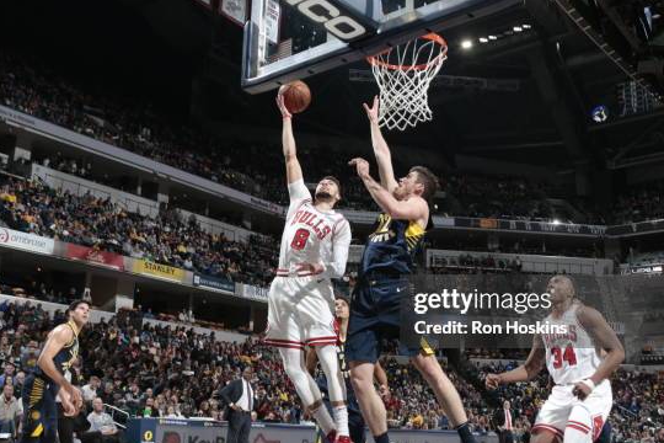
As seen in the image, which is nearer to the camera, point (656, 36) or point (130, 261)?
point (656, 36)

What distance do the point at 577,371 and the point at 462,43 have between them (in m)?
27.7

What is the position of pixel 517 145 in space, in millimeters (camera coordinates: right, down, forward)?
(11431, -4670, 41607)

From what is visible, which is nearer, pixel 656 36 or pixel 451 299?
pixel 656 36

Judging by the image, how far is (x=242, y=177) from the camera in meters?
33.1

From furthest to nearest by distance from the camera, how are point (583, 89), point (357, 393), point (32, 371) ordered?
1. point (583, 89)
2. point (32, 371)
3. point (357, 393)

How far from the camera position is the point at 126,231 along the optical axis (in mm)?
25388

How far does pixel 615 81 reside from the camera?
36.7 m

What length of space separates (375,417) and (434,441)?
39.0ft

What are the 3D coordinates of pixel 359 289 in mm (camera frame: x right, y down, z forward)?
(203, 501, 4937)

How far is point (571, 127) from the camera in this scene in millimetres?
36861

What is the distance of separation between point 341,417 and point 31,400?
360 cm

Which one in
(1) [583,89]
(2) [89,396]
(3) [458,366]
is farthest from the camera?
(1) [583,89]

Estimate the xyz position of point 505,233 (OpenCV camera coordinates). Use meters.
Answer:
(9.98, 0.67, 38.59)

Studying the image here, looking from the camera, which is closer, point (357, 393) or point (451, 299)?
point (357, 393)

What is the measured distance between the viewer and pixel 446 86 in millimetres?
35848

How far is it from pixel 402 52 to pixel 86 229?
16115 mm

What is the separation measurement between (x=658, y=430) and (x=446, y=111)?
73.5ft

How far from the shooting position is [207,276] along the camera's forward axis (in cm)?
2712

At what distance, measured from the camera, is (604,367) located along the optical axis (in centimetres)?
457

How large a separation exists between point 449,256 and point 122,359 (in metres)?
22.6

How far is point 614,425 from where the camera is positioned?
81.6 feet

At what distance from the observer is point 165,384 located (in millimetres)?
16636
